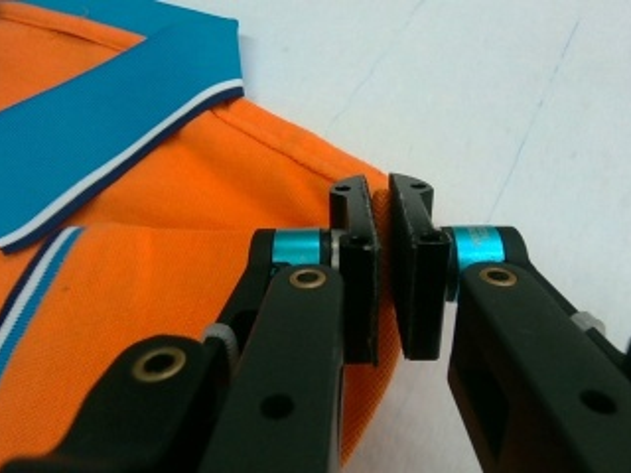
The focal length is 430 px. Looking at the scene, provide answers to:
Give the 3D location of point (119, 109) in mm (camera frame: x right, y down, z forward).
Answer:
(-79, -52, 179)

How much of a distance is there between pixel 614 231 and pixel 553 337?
0.106m

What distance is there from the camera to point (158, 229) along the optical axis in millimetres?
145

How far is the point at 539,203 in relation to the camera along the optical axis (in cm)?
14.7

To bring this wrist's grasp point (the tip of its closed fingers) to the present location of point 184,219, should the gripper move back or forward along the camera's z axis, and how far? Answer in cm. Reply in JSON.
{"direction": "forward", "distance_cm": 4.2}

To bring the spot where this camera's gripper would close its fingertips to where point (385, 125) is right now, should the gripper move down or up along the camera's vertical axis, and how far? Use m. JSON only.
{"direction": "up", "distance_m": 0.052}

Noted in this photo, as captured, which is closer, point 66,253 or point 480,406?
point 480,406

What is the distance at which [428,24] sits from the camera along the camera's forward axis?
0.200m

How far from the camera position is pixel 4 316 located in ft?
0.427

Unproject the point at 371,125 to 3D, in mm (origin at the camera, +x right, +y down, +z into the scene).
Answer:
(23, -46, 175)

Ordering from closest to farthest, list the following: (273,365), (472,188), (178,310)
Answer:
(273,365) < (178,310) < (472,188)

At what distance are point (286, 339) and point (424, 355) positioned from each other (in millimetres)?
42

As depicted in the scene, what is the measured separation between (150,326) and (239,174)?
2.50 inches

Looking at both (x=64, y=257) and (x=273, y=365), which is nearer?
(x=273, y=365)

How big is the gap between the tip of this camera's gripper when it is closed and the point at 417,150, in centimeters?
7.1

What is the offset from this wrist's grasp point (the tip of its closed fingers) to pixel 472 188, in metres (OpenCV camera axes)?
(0.042, -0.024, 0.042)

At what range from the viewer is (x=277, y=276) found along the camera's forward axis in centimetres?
7.6

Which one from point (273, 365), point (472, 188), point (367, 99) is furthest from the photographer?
point (367, 99)

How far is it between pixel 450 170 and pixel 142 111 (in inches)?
4.92

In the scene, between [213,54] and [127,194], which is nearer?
[127,194]

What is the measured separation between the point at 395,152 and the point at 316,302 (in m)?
0.112

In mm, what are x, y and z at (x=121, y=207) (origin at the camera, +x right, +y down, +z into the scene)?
(-71, -11, 162)

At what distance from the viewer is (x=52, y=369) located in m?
0.118

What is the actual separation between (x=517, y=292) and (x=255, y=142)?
12.2 cm

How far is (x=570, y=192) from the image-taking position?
0.148 m

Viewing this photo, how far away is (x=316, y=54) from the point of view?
200mm

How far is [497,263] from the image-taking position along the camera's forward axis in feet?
0.251
